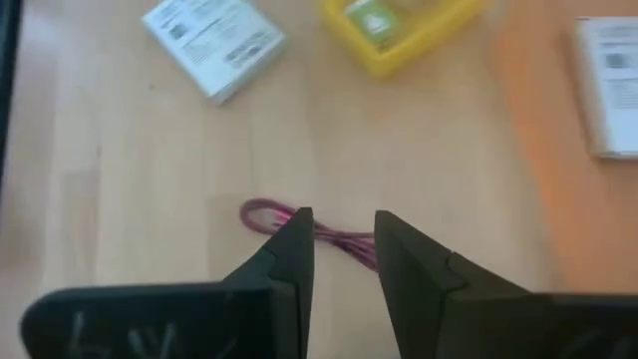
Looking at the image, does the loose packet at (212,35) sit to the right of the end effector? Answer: nope
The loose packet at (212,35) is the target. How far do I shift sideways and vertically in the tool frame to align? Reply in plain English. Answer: In gripper coordinates, pointing the fingers straight at the loose packet at (212,35) calls for a shift of 4.1 inches left and 2.9 inches up.
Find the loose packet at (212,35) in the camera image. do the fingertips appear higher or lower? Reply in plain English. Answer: In the camera image, the fingertips appear lower than the loose packet at (212,35).
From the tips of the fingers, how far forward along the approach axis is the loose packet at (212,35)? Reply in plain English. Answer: Projected onto the approach axis, the distance from the fingertips to the loose packet at (212,35) comes to 8.6 inches.
